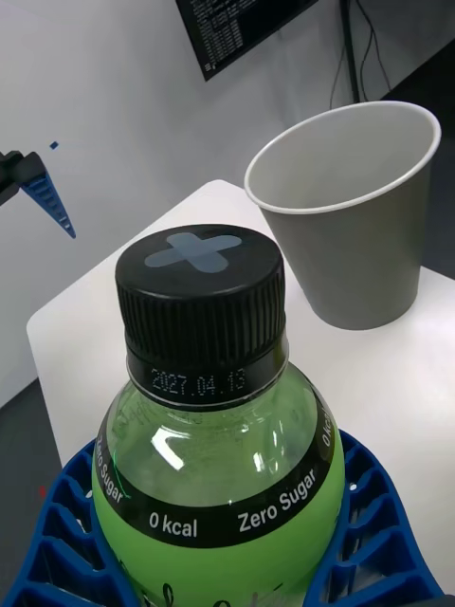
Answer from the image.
Q1. Between pixel [108, 187] and pixel [159, 45], what's the distance, in cm? No need to be exact. Spell it out.
A1. sixty-two centimetres

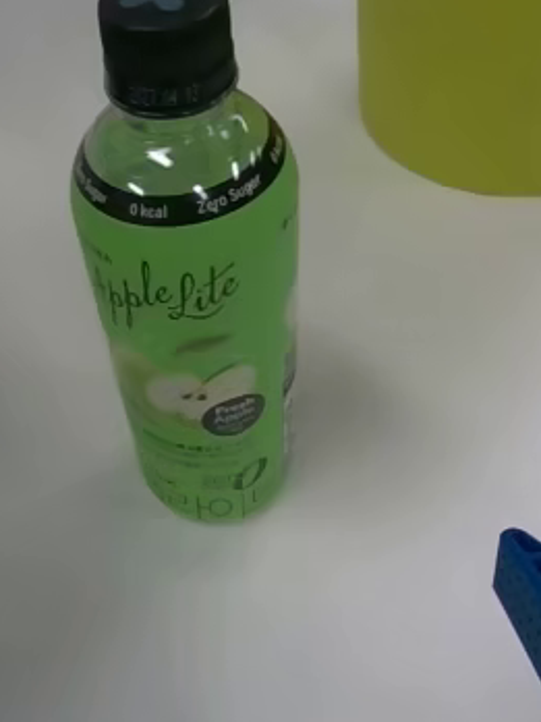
Q2. Between the plastic bottle @ [189, 279] and pixel [1, 478], what's the distance, in cm? No need to be exact. Spell it out.
A2. seventeen centimetres

